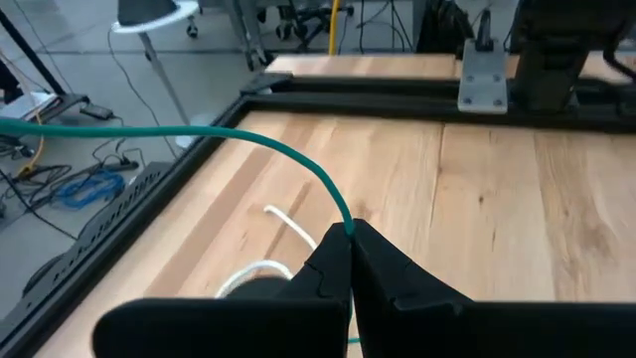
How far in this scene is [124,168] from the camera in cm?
171.6

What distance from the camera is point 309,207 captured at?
31.5cm

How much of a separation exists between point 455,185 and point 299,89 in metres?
0.26

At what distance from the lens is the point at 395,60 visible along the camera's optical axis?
19.86 inches

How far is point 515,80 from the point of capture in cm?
34.0

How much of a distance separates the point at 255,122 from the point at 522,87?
31.8 cm

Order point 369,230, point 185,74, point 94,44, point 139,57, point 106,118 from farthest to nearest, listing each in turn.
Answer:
point 94,44 > point 139,57 > point 185,74 > point 106,118 > point 369,230

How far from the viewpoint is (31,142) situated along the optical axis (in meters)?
2.04

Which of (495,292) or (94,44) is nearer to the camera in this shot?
(495,292)

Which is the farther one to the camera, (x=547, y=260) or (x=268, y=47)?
(x=268, y=47)

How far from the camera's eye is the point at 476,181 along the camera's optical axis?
0.30 m

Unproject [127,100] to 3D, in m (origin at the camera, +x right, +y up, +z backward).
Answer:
(-1.403, 0.590, -2.321)

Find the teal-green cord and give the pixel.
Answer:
(199, 133)

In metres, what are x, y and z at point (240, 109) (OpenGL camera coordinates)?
(-0.112, 0.101, -0.452)

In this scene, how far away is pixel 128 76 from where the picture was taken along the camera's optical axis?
2.67 meters

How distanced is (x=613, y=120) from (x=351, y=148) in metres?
0.26

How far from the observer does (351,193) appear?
0.32 m

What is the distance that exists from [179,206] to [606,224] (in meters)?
0.39
